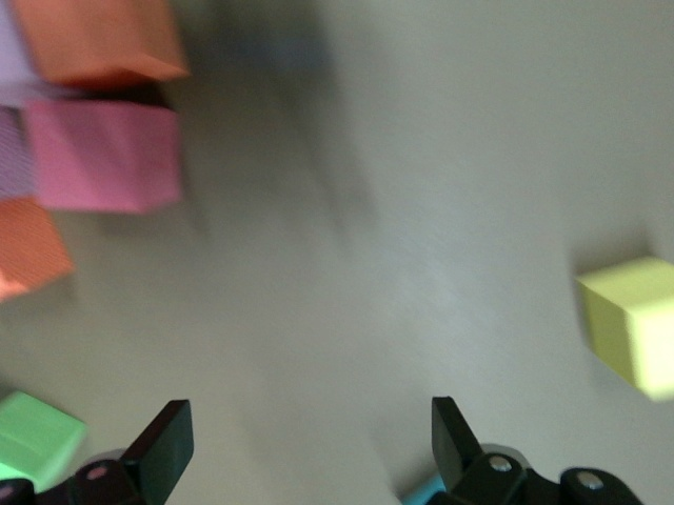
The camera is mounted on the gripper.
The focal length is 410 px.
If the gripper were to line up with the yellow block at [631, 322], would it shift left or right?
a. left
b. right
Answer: b. right
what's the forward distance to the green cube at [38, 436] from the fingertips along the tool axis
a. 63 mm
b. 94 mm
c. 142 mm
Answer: c. 142 mm
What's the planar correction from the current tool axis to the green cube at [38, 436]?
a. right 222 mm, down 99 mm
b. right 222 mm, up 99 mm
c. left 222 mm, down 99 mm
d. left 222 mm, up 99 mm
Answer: c. left 222 mm, down 99 mm
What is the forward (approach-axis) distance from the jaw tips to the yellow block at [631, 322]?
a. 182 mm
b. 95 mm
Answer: b. 95 mm
